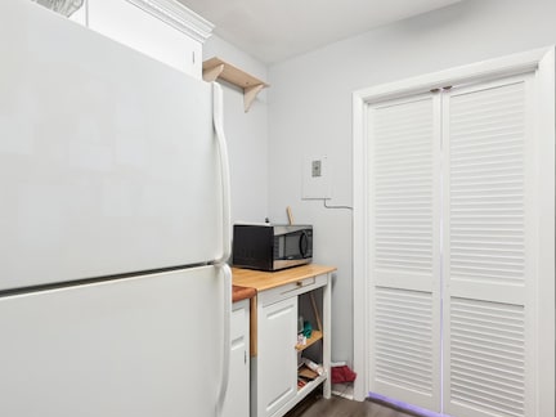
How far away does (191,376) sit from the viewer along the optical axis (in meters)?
0.93

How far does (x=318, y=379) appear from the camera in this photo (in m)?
2.17

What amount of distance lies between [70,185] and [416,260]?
2001 millimetres

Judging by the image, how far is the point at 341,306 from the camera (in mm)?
2360

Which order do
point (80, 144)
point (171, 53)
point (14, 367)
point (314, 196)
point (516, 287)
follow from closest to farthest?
point (14, 367) < point (80, 144) < point (171, 53) < point (516, 287) < point (314, 196)

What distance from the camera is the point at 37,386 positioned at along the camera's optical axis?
61 centimetres

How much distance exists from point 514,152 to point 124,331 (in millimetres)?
2050

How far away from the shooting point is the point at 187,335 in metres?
0.92

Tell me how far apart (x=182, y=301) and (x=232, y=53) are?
2015 millimetres

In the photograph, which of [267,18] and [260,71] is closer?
[267,18]

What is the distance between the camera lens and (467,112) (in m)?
2.02

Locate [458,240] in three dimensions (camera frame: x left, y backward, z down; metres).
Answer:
(-1.05, -2.02, 0.19)

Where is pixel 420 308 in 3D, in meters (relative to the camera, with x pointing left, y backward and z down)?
(-0.88, -2.13, 0.63)

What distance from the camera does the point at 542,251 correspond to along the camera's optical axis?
1743mm

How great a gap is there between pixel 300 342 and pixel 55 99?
6.11 feet

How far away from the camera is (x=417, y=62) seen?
213 centimetres

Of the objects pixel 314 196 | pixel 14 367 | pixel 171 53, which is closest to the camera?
pixel 14 367

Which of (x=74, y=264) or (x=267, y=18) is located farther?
(x=267, y=18)

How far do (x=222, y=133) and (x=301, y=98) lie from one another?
1663mm

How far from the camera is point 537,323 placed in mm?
1756

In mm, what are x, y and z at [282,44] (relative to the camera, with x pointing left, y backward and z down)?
(-25, -2441, -1149)

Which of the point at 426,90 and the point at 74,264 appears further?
the point at 426,90

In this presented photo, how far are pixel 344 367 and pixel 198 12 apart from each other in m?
2.43
